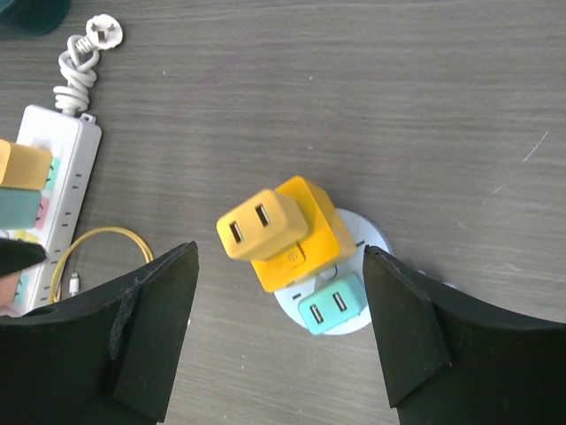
Operator: Estimate the left/right move needed to align the gripper with the teal USB charger located at column 340, row 301.
Robot: Right 3.9 cm.
Operator: How much distance separates the camera from the teal USB charger located at column 340, row 301?
Robot: 22.5 cm.
